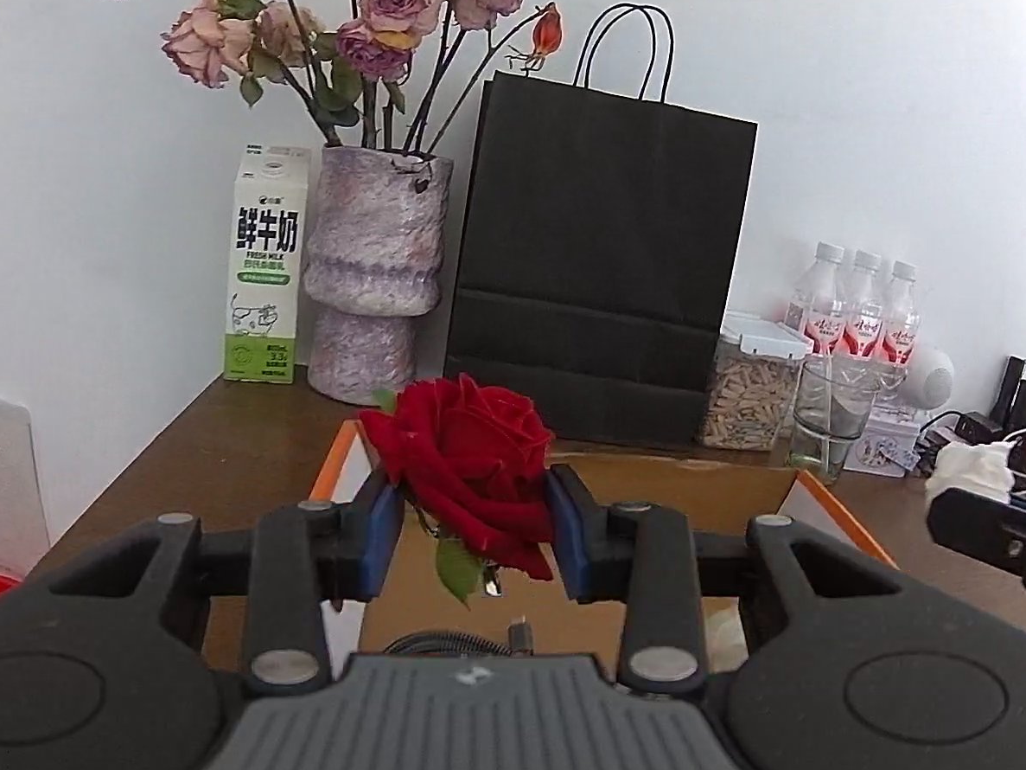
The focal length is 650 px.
**Question:** If the milk carton near (264, 268) were pushed to the right in the image, would it end up nearer the photo's centre?
**Answer:** Yes

**Question:** Starting from the centre of the picture, which direction leads away from the open cardboard box near (698, 493), left or right?
**Answer:** Left

